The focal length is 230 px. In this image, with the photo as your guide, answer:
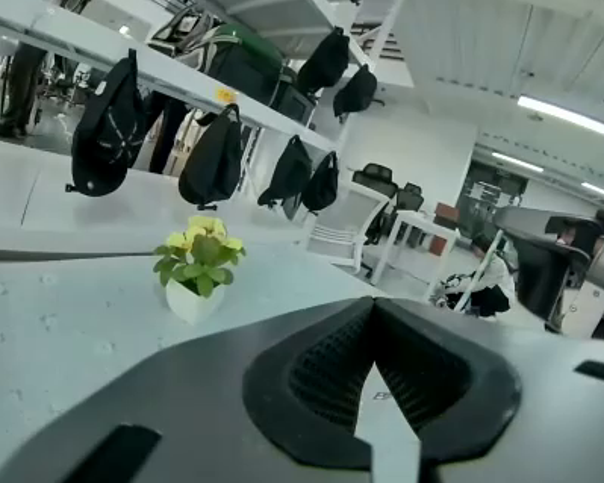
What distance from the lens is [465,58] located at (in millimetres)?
1773

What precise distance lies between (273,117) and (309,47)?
602mm

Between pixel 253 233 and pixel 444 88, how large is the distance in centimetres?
387.9

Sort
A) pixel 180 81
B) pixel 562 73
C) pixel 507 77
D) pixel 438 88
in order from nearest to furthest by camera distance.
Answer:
1. pixel 180 81
2. pixel 562 73
3. pixel 507 77
4. pixel 438 88

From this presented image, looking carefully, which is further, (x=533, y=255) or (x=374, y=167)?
(x=374, y=167)

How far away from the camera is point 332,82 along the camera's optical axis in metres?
0.638

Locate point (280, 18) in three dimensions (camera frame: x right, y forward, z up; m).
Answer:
(-0.153, 0.691, 0.894)

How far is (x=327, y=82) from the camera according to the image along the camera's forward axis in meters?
0.639

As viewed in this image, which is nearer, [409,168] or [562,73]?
[562,73]

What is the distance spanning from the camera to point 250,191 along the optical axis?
140.7 centimetres

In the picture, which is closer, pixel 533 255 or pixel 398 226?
pixel 533 255

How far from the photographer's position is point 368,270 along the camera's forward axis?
7.849 feet

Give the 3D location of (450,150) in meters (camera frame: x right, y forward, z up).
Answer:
(2.874, 3.583, 1.729)

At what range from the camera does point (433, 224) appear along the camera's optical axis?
1869 mm

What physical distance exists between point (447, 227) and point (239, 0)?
230.2cm

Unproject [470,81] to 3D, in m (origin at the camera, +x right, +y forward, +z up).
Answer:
(2.382, 2.183, 2.322)

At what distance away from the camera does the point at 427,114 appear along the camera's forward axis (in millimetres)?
3668

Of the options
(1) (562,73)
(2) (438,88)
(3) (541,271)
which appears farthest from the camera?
(2) (438,88)

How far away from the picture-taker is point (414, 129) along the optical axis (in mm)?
3881

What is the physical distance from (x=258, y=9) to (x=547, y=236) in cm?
116.4

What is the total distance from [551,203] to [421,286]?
13.670 ft

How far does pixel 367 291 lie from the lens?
588mm

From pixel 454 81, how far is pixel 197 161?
3.879 m
